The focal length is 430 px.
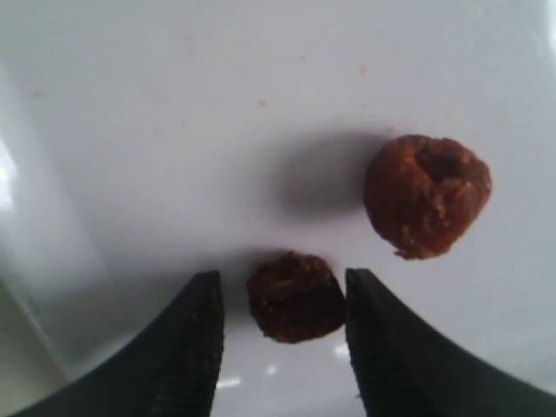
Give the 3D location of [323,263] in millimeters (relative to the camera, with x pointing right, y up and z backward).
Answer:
(13, -20, -117)

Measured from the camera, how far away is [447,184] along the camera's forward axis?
0.090 m

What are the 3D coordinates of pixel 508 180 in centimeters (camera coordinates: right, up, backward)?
(6.4, 0.2, -12.0)

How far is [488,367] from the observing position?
0.071 metres

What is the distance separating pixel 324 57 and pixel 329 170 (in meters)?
0.028

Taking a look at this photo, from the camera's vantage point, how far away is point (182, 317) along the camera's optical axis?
0.091m

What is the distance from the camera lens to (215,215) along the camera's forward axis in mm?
111

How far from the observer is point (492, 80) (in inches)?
4.14

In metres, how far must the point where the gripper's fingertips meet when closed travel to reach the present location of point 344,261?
0.021

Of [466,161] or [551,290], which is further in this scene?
[551,290]

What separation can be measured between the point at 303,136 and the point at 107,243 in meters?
0.057

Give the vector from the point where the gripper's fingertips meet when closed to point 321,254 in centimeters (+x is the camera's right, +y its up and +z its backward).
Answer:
(1.1, 1.3, -0.2)

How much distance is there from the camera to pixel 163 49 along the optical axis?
0.298 ft

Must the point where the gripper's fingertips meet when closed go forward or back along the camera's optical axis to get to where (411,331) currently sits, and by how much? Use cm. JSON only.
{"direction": "back", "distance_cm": 3.7}

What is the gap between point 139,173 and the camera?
103 mm

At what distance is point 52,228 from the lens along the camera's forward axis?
0.105m

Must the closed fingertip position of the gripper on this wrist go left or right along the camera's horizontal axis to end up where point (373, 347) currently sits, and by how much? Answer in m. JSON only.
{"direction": "right", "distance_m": 0.019}

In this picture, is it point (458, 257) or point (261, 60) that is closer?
point (261, 60)

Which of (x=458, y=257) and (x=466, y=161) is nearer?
(x=466, y=161)

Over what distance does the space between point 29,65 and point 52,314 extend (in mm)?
65

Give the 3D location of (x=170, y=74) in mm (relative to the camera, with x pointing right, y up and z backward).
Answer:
(-23, 25, -93)

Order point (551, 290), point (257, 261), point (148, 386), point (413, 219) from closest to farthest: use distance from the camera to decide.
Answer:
point (148, 386), point (413, 219), point (257, 261), point (551, 290)

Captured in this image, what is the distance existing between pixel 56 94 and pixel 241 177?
44 millimetres

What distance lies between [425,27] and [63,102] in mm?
81

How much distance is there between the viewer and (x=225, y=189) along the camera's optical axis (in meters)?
0.108

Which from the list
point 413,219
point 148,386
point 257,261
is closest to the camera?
point 148,386
